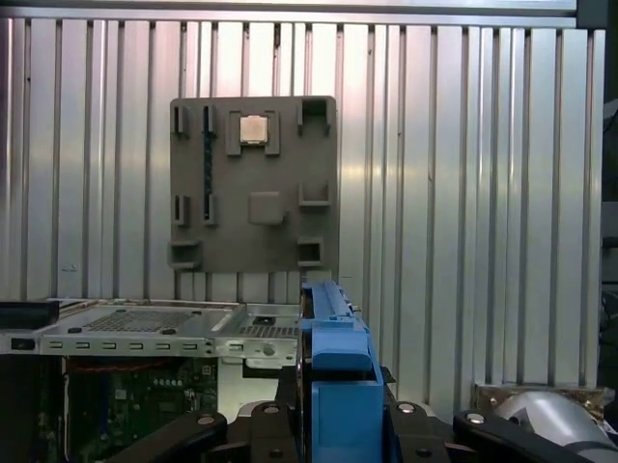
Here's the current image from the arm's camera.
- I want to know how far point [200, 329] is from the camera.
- Point [200, 329] sits about 0.340 m away.
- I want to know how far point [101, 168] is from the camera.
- Point [101, 168] sits about 0.487 m away.
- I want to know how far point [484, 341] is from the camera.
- Point [484, 341] sits about 0.482 m away.
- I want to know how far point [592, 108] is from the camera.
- Point [592, 108] sits about 0.481 m away.
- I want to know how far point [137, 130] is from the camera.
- Point [137, 130] sits about 0.484 m away.
